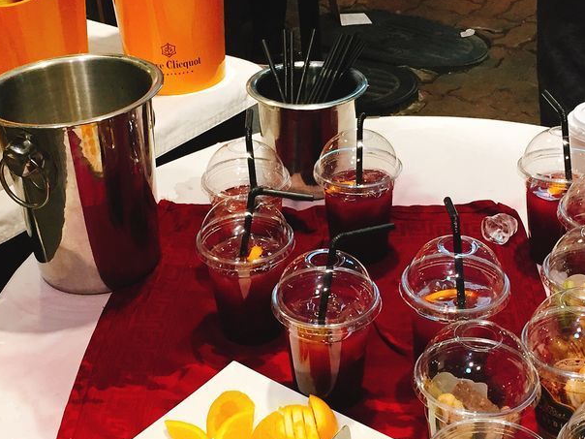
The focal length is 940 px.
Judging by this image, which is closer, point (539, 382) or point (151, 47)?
point (539, 382)

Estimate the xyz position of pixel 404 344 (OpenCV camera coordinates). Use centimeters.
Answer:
(14, 16, 120)

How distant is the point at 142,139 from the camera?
1306mm

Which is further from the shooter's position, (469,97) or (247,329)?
(469,97)

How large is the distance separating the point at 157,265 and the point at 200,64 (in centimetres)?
56

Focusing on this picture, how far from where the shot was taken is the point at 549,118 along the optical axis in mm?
2690

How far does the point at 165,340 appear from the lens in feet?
4.09

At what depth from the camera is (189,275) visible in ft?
4.52

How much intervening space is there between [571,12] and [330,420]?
187cm

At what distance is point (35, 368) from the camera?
1.22 m

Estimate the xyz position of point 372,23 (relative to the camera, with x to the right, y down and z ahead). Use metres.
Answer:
(0.41, -1.00, 4.81)

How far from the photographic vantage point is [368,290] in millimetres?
1178

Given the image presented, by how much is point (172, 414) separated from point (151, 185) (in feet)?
1.26

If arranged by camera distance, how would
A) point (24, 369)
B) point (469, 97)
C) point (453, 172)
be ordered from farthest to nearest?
point (469, 97) > point (453, 172) > point (24, 369)

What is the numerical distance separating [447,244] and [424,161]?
41 centimetres

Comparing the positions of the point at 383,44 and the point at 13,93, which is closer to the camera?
the point at 13,93

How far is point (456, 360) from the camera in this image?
1045mm

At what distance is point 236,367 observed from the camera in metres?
1.15

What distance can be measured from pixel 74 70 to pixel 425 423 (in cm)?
76

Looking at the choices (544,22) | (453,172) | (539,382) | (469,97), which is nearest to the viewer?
(539,382)

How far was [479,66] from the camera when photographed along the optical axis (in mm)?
4328

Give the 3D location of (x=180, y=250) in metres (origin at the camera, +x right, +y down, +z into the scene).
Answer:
(-0.17, 0.05, 1.43)

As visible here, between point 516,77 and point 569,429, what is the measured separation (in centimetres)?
345
